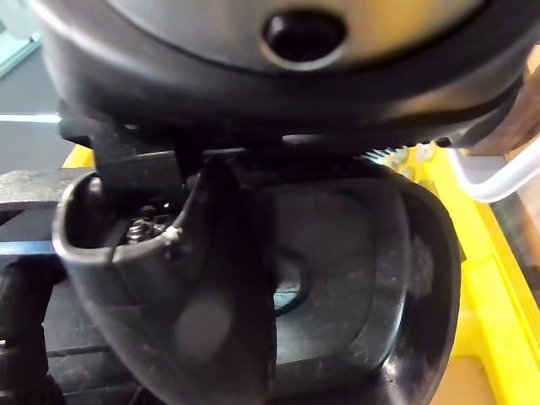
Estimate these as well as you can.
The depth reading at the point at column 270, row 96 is 4.9 centimeters.
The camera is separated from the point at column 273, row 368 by 9.8 centimeters.
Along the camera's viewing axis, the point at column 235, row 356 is 7.5 centimeters out.
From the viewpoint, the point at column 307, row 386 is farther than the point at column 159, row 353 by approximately 9.1 centimeters.
